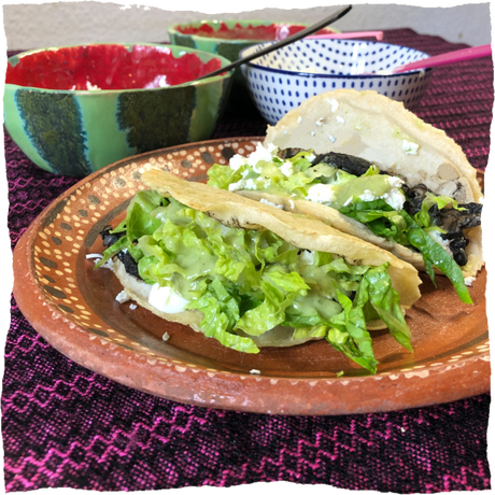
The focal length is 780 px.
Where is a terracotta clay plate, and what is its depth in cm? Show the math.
Position in the image: (200, 357)
Edge pixels: (16, 260), (488, 390)
Size in pixels = sqrt((488 - 16)^2 + (390 - 260)^2) = 490 px
True size: about 22.4 cm
Depth = focal length * true size / size in pixels = 780 * 22.4 / 490 = 35.7 cm
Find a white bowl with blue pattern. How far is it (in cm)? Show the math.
Position in the image: (329, 73)
Edge pixels: (245, 78), (430, 69)
Size in pixels = sqrt((430 - 245)^2 + (78 - 69)^2) = 185 px
True size: about 13.9 cm
Depth = focal length * true size / size in pixels = 780 * 13.9 / 185 = 58.6 cm
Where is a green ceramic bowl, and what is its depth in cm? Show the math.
Position in the image: (110, 101)
Edge pixels: (4, 114), (228, 88)
Size in pixels = sqrt((228 - 4)^2 + (114 - 88)^2) = 226 px
True size: about 15.0 cm
Depth = focal length * true size / size in pixels = 780 * 15.0 / 226 = 51.8 cm
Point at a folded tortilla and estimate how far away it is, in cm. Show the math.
Position in the image: (278, 226)
Edge pixels: (114, 258), (418, 276)
Size in pixels = sqrt((418 - 114)^2 + (276 - 258)^2) = 305 px
True size: about 14.5 cm
Depth = focal length * true size / size in pixels = 780 * 14.5 / 305 = 37.1 cm
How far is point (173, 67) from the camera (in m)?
0.614
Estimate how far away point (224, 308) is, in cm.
37.2
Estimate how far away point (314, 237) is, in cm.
35.9
